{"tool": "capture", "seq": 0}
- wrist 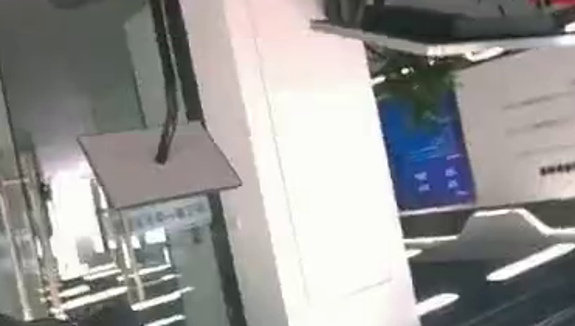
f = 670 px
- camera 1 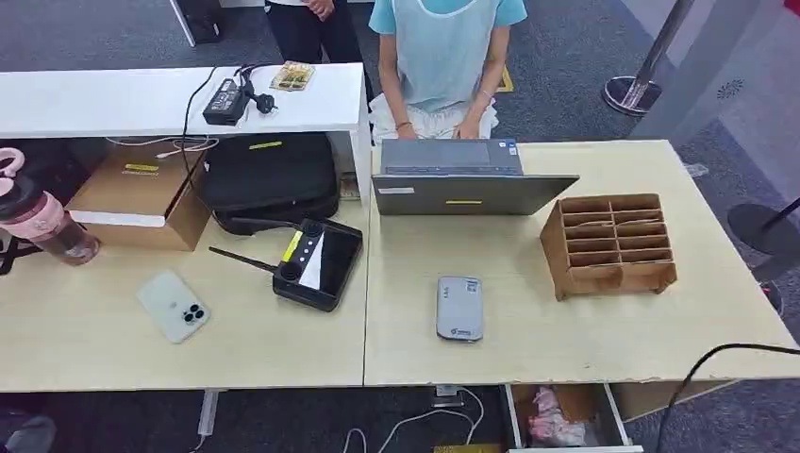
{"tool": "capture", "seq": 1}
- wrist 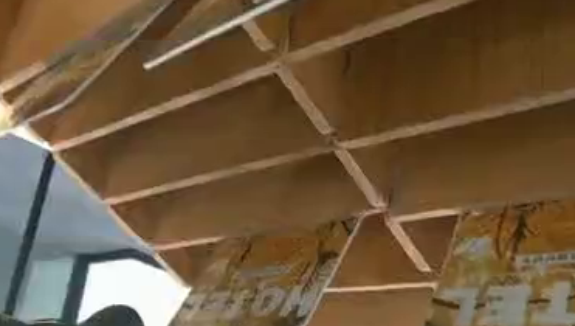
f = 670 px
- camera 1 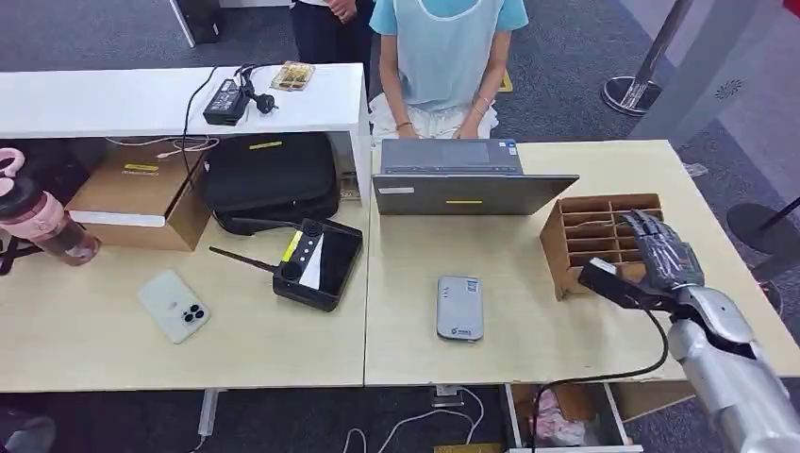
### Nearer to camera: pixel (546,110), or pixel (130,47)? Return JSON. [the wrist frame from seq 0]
{"result": "pixel (130,47)"}

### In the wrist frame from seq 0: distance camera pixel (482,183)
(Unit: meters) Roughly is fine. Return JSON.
{"result_m": 8.5}

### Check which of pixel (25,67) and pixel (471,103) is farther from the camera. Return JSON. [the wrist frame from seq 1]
{"result": "pixel (25,67)"}

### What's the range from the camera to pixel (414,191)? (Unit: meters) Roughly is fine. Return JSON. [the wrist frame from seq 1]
{"result_m": 0.2}

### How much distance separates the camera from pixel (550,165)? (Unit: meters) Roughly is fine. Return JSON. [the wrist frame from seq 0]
{"result_m": 7.8}

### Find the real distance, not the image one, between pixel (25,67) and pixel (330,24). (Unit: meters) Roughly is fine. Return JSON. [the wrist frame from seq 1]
{"result_m": 0.1}

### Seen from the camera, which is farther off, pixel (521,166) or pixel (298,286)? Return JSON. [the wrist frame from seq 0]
{"result": "pixel (521,166)"}

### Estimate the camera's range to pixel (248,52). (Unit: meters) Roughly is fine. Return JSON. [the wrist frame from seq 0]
{"result_m": 3.5}

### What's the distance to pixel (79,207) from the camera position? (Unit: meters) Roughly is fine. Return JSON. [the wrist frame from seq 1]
{"result_m": 2.9}

